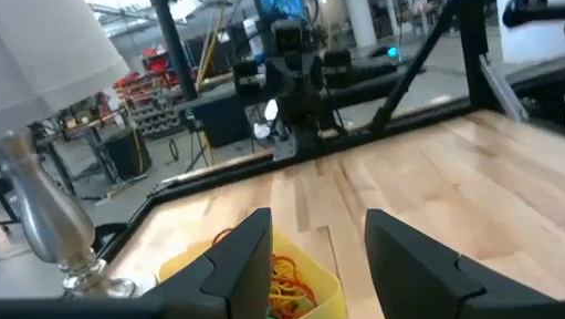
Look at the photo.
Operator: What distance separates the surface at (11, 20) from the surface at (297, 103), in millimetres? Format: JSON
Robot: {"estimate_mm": 497}
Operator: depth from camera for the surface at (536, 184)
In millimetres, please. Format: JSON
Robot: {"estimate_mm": 398}
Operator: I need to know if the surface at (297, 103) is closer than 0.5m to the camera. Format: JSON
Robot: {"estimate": false}
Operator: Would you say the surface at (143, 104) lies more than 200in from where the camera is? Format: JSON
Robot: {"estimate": false}
